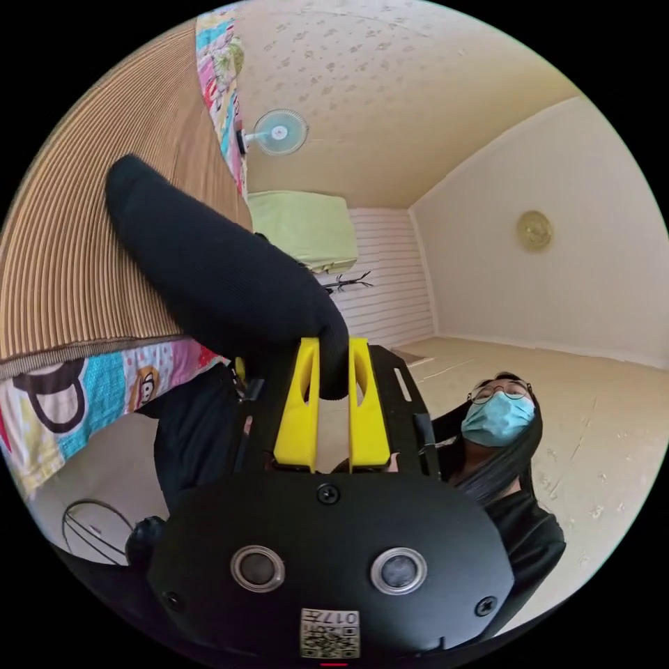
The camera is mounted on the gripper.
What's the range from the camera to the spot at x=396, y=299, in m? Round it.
3.01 m
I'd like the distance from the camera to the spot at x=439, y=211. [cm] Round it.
226 cm
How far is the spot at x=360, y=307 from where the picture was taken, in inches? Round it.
115 in
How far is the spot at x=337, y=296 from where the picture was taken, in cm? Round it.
277 cm
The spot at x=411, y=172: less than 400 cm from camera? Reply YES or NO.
YES
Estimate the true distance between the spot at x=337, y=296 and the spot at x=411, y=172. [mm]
2020 mm
